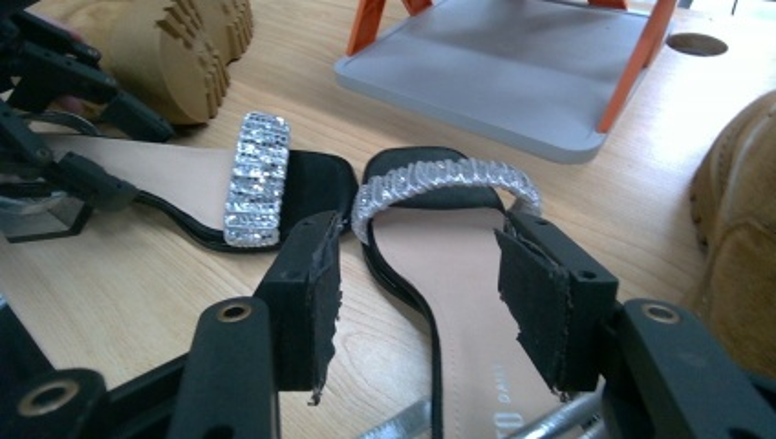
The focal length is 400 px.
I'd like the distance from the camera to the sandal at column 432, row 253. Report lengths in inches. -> 8.3 inches.
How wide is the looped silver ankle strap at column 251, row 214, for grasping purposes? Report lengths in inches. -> 1.2 inches.
